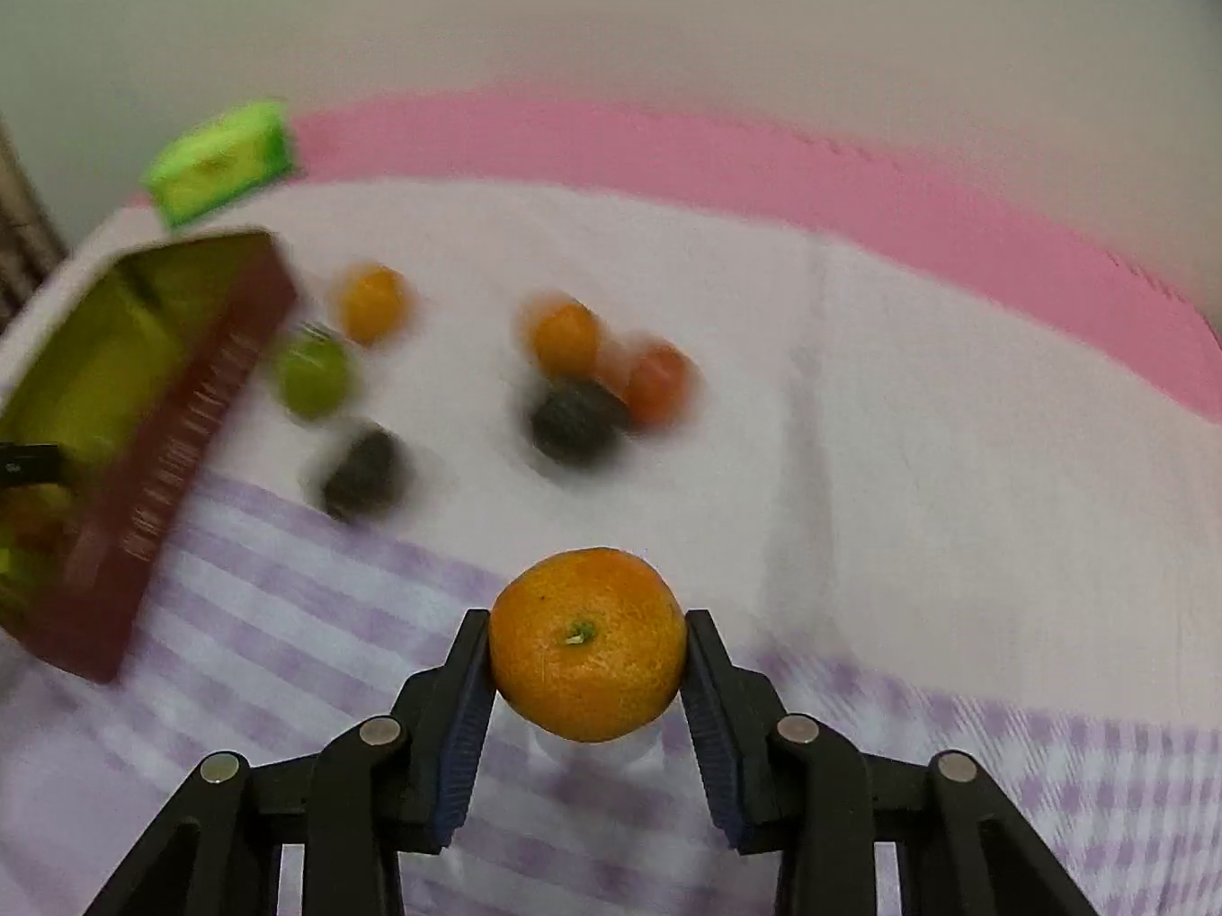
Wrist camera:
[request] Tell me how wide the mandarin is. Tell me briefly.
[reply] Close to 3.8 cm.
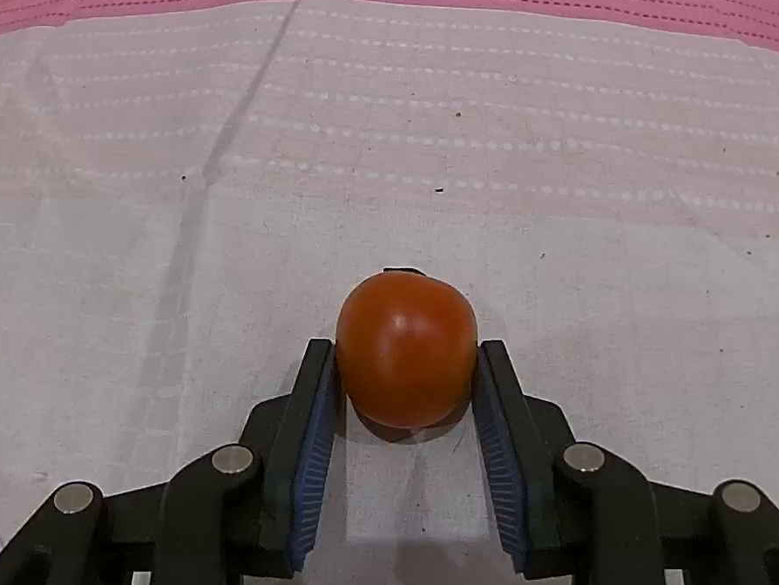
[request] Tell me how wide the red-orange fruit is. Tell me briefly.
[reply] Close to 3.0 cm.
